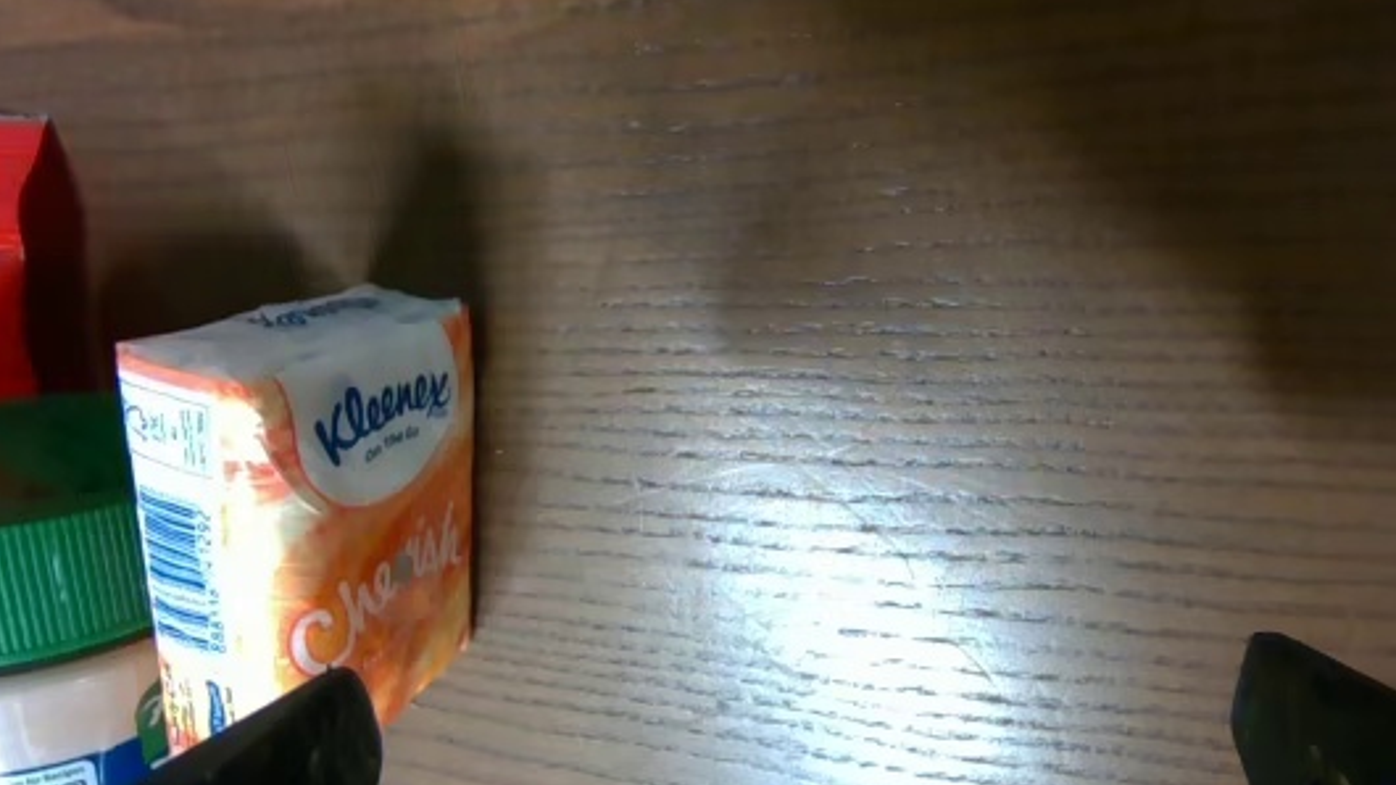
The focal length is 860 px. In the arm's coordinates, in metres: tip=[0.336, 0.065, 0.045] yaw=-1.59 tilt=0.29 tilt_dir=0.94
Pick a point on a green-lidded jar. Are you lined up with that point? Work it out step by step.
Green-lidded jar: pixel (56, 699)
Where the gripper would land: (864, 532)
Gap right in the image: about -0.118 m
Gap up in the image: about -0.018 m
Image right, in the arm's axes = (cos(yaw), sin(yaw)) = (cos(-1.59), sin(-1.59)) = (-0.019, -1.000)
Image up, in the arm's axes = (-sin(yaw), cos(yaw)) = (1.000, -0.019)
Move = gap right * image right + gap up * image up = -0.118 * (-0.019, -1.000) + (-0.018) * (1.000, -0.019) = (-0.016, 0.118) m
New position = tip + move = (0.336, 0.065) + (-0.016, 0.118) = (0.320, 0.183) m
Length of the move = sqrt((-0.016)^2 + 0.118^2) = 0.119 m
Lined up (within 0.02 m)? 0.119 >= 0.02, so no
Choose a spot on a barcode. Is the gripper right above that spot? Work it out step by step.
Barcode: pixel (172, 520)
Where the gripper would land: (864, 532)
Gap right in the image: about -0.089 m
Gap up in the image: about 0.013 m
Image right, in the arm's axes = (cos(yaw), sin(yaw)) = (cos(-1.59), sin(-1.59)) = (-0.019, -1.000)
Image up, in the arm's axes = (-sin(yaw), cos(yaw)) = (1.000, -0.019)
Move = gap right * image right + gap up * image up = -0.089 * (-0.019, -1.000) + 0.013 * (1.000, -0.019) = (0.015, 0.089) m
New position = tip + move = (0.336, 0.065) + (0.015, 0.089) = (0.351, 0.154) m
Length of the move = sqrt(0.015^2 + 0.089^2) = 0.090 m
Lined up (within 0.02 m)? 0.090 >= 0.02, so no
